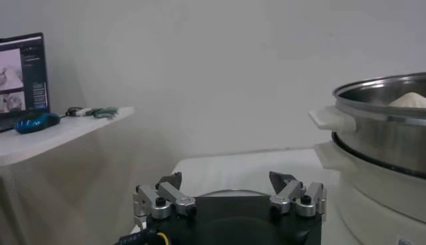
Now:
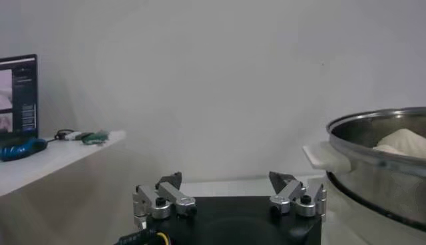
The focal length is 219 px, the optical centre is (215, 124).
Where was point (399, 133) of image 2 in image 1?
[406, 97]
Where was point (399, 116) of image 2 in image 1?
[406, 82]
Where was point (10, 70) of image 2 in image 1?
[18, 50]
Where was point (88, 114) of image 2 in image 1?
[96, 93]
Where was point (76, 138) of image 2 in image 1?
[86, 114]
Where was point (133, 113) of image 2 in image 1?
[140, 90]
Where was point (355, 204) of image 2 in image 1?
[360, 162]
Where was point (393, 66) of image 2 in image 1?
[405, 35]
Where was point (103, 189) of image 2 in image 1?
[114, 166]
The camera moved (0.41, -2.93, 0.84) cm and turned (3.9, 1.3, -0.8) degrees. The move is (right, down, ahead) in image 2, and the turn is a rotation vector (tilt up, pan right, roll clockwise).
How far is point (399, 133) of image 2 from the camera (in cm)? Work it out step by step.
In image 1: (406, 97)
Lens distortion: small
With the camera's turn undone = (406, 97) rotated by (-3.9, -1.3, 0.8) degrees = (397, 115)
Parallax in y = 115 - 133 = -18 px
Pixels from centre = 115 - 124 = -9 px
Depth = (focal length * move down - pixels from centre * move ahead) / parallax = (219 * (-2.93) - (-9) * 0.84) / (-18) = (-641.67 - (-7.56)) / (-18) = -634.11 / (-18) = 35.2 cm
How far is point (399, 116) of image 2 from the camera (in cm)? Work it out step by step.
In image 1: (406, 82)
Lens distortion: small
With the camera's turn undone = (406, 82) rotated by (-3.9, -1.3, 0.8) degrees = (396, 100)
Parallax in y = 100 - 116 = -16 px
Pixels from centre = 100 - 124 = -24 px
Depth = (focal length * move down - pixels from centre * move ahead) / parallax = (219 * (-2.93) - (-24) * 0.84) / (-16) = (-641.67 - (-20.16)) / (-16) = -621.51 / (-16) = 38.8 cm
